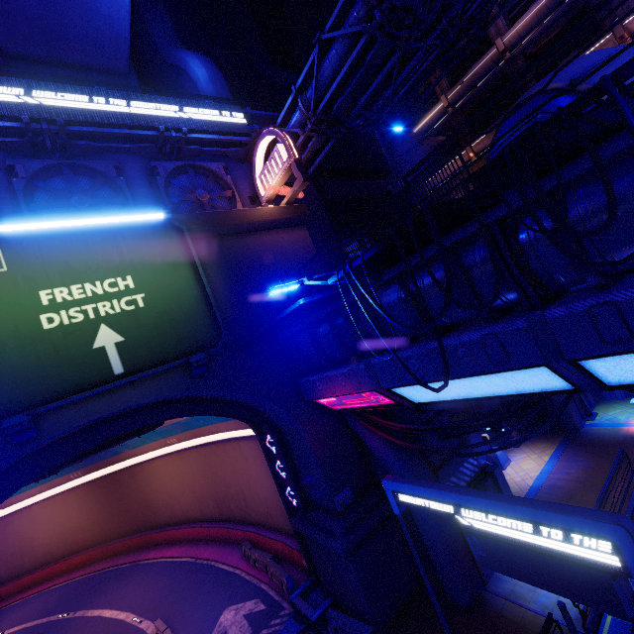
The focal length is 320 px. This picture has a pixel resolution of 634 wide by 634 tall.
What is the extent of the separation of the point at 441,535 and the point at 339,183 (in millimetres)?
22779

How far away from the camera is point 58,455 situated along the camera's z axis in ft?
37.3

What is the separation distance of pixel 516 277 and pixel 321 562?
15502 mm

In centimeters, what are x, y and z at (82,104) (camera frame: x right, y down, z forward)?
(-998, -905, 1351)

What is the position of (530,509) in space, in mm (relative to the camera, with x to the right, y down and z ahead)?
(3825, 3452, 5680)

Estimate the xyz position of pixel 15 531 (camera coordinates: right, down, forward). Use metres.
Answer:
(-31.82, 22.62, 33.44)

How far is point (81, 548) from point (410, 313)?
1713 inches

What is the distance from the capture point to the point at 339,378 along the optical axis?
37.8ft

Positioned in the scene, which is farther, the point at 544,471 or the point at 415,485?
the point at 544,471

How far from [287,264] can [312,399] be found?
663cm

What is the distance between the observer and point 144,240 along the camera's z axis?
39.0 feet

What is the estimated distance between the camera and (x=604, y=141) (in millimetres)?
4559

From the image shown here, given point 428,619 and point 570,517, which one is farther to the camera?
point 428,619

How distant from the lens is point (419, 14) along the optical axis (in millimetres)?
11922

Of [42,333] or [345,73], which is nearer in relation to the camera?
[42,333]

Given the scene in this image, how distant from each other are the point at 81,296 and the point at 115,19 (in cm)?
2291

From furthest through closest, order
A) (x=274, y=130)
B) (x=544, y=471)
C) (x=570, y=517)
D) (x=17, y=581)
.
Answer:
(x=17, y=581), (x=544, y=471), (x=274, y=130), (x=570, y=517)

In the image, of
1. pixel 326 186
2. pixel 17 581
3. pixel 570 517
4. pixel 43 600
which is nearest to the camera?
pixel 570 517

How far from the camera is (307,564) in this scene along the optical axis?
16781mm

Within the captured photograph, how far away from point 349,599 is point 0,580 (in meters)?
42.1

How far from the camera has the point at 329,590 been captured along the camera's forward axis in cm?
1505

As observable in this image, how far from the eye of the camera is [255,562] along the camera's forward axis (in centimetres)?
2027

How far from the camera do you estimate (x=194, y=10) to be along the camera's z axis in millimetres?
38156
